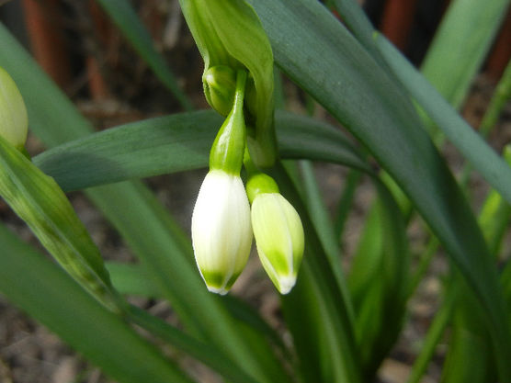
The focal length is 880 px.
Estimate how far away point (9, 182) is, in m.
0.110
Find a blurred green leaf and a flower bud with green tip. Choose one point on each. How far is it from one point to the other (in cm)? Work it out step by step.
Blurred green leaf: at (179, 147), depth ~ 12.4 cm
Flower bud with green tip: at (224, 206), depth ~ 10.4 cm
Offset across the image ~ 1.0 cm
Depth offset = 12.4 - 10.4 = 2.0 cm
Straight-line distance = sqrt(offset across the image**2 + depth offset**2) = sqrt(1.0**2 + 2.0**2) = 2.2 cm
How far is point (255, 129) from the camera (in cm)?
11.4
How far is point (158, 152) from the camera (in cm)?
12.2
